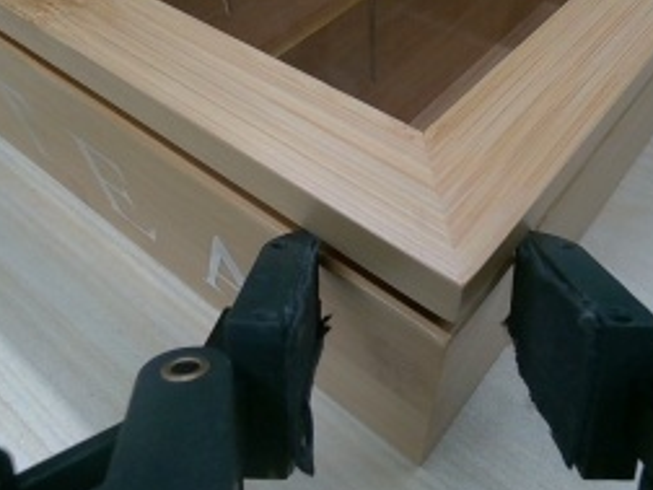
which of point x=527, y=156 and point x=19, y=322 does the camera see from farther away Point x=19, y=322 lies farther out.
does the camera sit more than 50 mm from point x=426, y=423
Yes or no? Yes
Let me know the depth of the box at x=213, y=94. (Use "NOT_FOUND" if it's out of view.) I'd say 98 mm.
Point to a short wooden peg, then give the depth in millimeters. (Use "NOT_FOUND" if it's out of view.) NOT_FOUND
